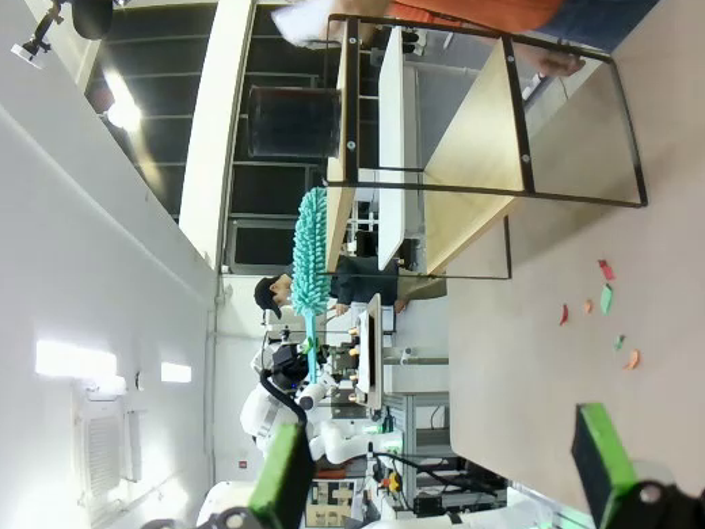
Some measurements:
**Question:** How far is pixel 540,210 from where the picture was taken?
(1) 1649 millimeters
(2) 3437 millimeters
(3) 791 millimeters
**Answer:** 3

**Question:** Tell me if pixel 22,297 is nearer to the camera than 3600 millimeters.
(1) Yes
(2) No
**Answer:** 1

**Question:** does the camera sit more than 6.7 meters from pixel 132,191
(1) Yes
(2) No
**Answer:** 2

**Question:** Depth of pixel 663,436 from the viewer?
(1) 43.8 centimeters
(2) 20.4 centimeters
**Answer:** 1

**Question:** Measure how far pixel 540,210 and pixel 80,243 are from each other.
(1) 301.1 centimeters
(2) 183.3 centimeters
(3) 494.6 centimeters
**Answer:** 1

